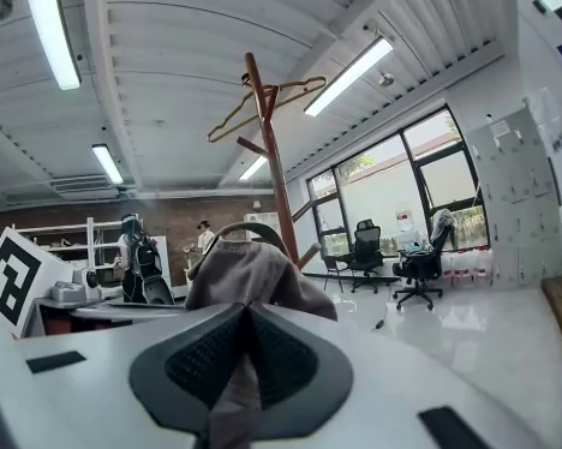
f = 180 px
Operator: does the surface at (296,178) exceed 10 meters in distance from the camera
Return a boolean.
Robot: False
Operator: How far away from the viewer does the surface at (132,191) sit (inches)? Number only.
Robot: 121.6
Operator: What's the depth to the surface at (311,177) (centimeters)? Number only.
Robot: 472.3
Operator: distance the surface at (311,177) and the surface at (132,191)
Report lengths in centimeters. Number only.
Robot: 433.7
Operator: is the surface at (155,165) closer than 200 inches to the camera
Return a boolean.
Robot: True
